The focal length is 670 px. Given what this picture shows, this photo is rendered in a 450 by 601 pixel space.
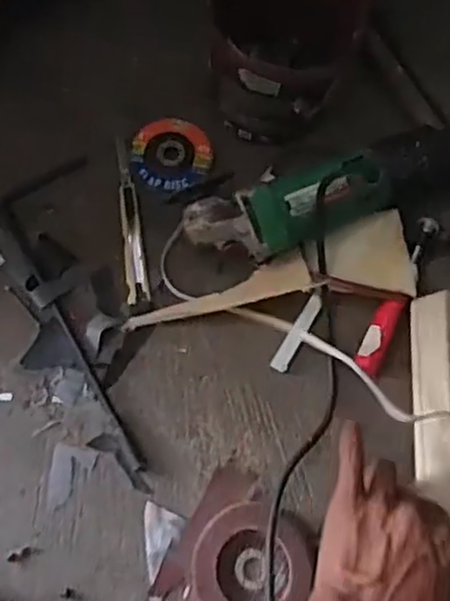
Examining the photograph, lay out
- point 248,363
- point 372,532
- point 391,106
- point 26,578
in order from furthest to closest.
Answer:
point 391,106, point 248,363, point 26,578, point 372,532

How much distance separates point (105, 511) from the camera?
58.2 cm

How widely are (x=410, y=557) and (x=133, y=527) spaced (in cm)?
22.7

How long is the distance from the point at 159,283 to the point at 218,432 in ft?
0.46

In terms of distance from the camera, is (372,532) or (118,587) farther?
(118,587)

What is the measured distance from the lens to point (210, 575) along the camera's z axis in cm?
57.0

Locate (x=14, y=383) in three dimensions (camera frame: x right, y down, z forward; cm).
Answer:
(-18.6, 7.0, 60.3)

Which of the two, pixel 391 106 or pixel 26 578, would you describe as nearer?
pixel 26 578

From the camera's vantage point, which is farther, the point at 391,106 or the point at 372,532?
the point at 391,106

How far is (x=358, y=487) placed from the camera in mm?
487

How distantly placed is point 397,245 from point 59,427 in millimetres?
340

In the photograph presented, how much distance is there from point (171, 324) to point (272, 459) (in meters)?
0.14

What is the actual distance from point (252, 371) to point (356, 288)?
12.0 cm

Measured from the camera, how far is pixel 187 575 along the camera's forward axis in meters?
0.57

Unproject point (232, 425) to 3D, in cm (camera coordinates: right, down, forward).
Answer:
(0.6, 10.5, 60.8)

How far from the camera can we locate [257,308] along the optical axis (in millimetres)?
626

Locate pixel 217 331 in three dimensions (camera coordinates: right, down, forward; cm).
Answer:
(-0.7, 2.6, 62.2)

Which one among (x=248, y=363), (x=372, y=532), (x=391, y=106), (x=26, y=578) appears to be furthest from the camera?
(x=391, y=106)

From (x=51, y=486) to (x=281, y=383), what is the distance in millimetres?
212

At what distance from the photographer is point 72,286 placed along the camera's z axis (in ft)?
2.05

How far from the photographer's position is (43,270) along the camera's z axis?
2.056ft

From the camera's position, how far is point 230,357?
2.031 ft

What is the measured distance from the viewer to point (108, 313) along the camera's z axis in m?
0.62
